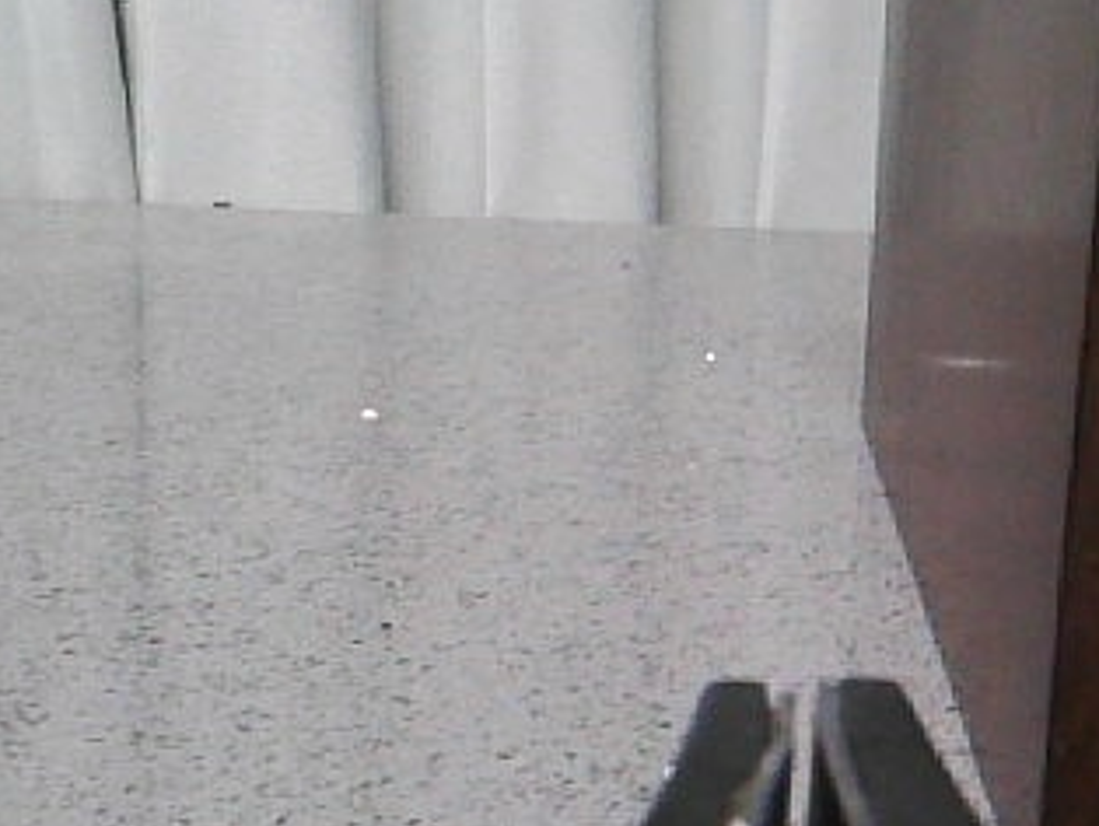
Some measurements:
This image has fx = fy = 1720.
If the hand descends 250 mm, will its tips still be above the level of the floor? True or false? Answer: false
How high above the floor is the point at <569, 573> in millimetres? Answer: 0 mm
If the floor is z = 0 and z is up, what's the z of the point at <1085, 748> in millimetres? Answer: 34 mm
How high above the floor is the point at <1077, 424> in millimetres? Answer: 92 mm
